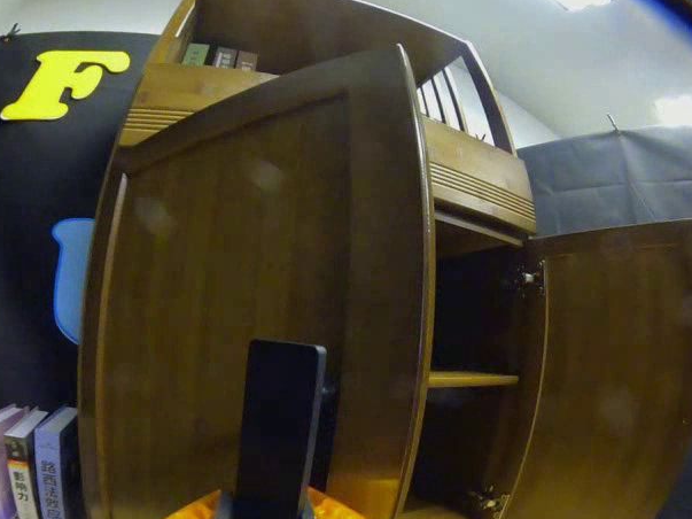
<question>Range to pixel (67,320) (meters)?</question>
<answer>0.581 meters</answer>
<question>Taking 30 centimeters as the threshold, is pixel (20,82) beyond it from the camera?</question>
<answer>Yep</answer>
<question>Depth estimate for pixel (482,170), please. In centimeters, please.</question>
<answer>50.9 centimeters</answer>
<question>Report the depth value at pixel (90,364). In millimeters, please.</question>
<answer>249 millimeters</answer>
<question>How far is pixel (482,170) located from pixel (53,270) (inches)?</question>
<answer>32.1 inches</answer>
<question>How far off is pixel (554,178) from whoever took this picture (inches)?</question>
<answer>48.8 inches</answer>
